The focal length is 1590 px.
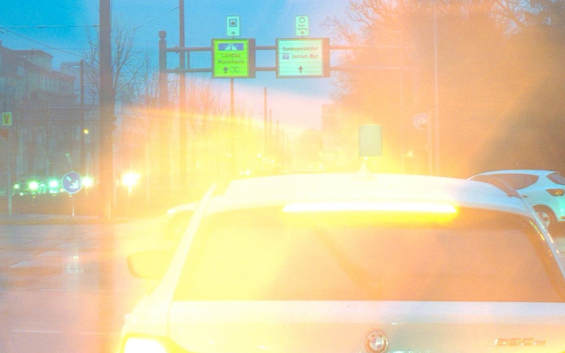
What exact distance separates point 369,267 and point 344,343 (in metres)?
0.25

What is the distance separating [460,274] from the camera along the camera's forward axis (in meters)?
4.87

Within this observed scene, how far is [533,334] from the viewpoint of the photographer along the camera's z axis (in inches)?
192

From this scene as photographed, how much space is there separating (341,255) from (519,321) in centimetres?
58

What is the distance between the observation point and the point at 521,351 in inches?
191

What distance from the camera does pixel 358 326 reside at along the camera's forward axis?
4.86 m

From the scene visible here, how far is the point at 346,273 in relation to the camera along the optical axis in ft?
16.1

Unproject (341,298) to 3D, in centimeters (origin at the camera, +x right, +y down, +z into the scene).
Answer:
(18, 37, 488)

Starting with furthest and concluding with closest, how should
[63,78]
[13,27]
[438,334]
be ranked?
[13,27]
[63,78]
[438,334]

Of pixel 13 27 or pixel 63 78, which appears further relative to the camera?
pixel 13 27

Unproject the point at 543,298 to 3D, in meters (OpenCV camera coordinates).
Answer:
(0.80, 0.37, 4.88)

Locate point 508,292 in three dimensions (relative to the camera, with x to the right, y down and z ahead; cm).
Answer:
(70, 36, 492)

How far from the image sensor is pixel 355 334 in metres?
4.86

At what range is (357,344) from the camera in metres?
4.85

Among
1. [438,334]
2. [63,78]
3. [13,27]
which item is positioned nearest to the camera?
[438,334]

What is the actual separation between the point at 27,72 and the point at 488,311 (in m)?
45.1

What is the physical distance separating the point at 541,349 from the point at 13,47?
1779 inches

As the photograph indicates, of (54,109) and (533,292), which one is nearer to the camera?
(533,292)

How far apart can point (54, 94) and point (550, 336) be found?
45.0m

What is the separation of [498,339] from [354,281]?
0.47 metres

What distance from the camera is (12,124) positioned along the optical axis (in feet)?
161

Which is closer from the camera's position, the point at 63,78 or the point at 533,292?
the point at 533,292

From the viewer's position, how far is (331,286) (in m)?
4.88
